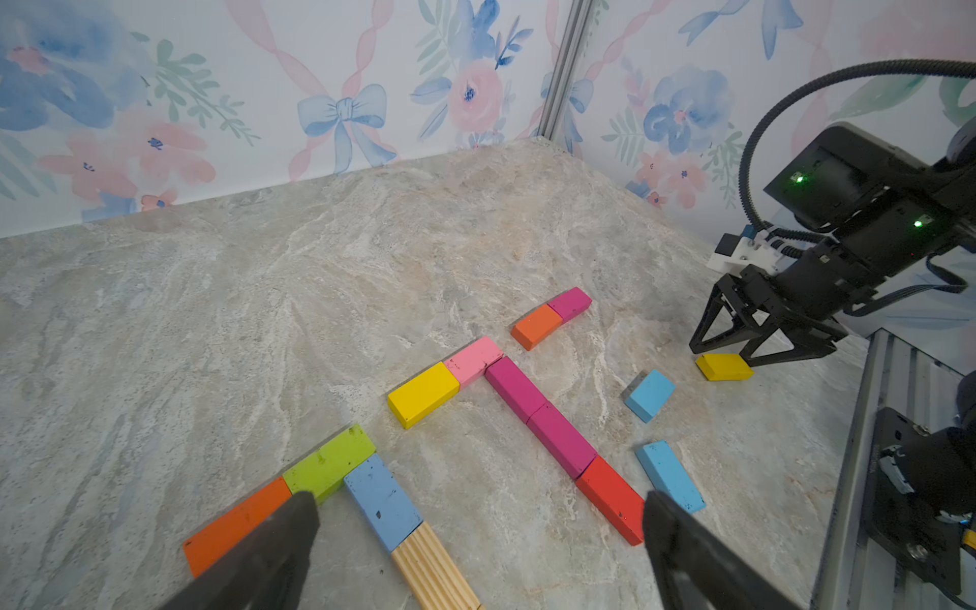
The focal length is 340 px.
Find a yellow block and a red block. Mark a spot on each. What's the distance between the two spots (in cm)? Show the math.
Yellow block: pixel (428, 390), depth ≈ 31.2 cm
Red block: pixel (601, 484), depth ≈ 28.5 cm
Difference across the image ≈ 16.3 cm
Depth difference = 31.2 − 28.5 = 2.7 cm
Straight-line distance = √(difference across the image² + depth difference²) = √(16.3² + 2.7²) = 16.5 cm
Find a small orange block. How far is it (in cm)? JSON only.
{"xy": [544, 321], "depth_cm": 39.9}
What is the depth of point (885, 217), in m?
0.28
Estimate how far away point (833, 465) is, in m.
0.36
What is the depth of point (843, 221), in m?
0.30
